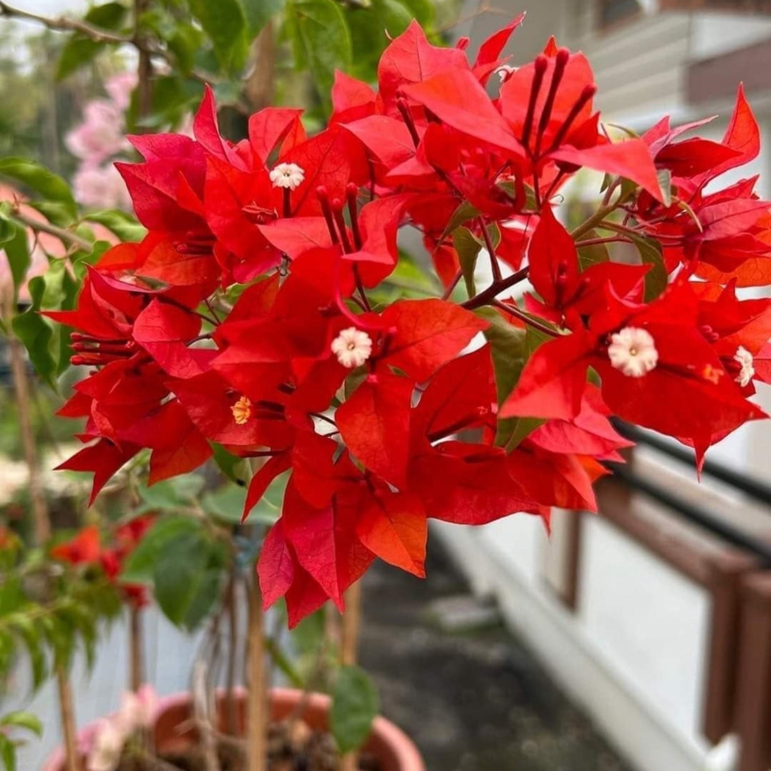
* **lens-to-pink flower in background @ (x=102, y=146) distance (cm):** 119.0
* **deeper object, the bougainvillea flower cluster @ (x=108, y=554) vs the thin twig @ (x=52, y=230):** bougainvillea flower cluster
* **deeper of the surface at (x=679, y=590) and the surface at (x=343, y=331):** surface at (x=679, y=590)
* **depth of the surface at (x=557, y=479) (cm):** 62.7
